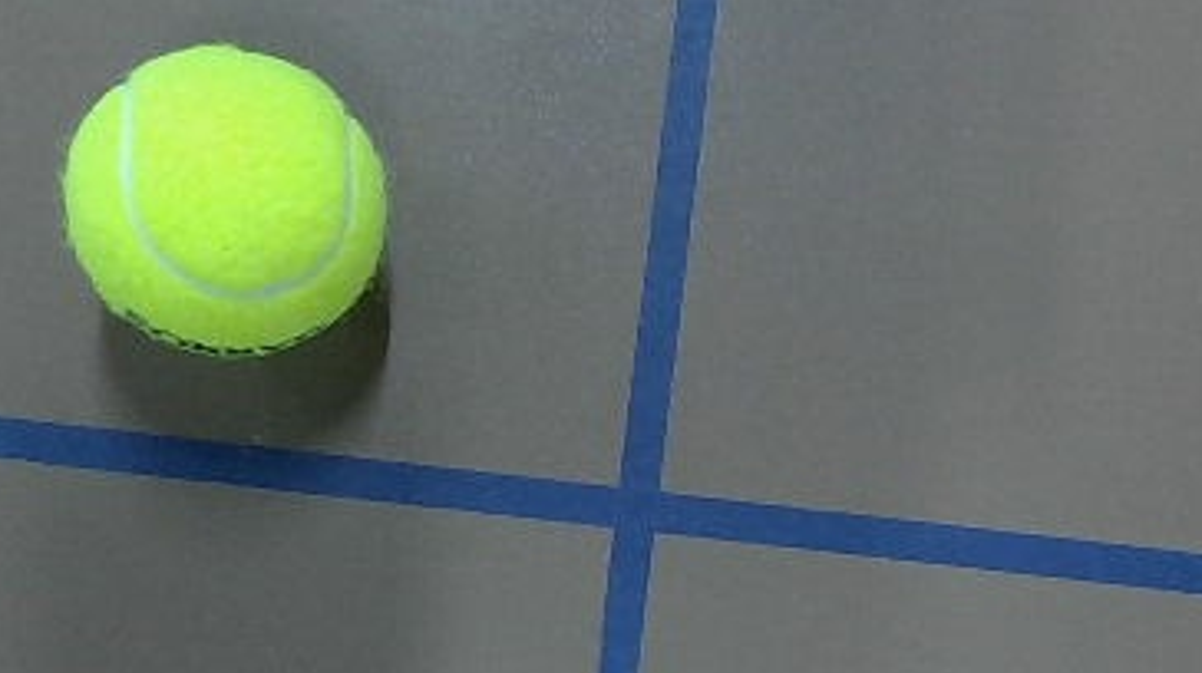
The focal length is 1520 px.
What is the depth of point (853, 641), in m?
0.373
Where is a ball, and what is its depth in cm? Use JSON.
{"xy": [219, 179], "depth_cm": 31.1}
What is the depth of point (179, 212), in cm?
31.1
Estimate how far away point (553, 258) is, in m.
0.377
